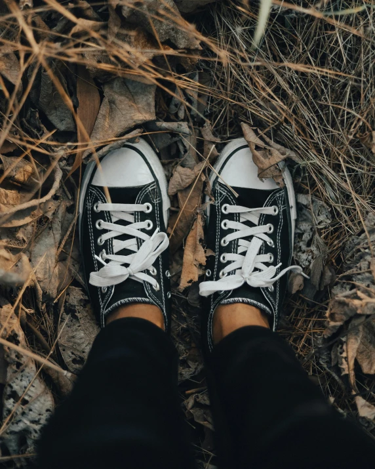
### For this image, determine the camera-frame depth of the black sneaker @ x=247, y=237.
625 mm

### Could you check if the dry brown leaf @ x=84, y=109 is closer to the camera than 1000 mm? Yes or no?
yes

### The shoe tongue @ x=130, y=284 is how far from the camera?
590 mm

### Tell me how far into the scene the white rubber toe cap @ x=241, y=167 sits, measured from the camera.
612 mm

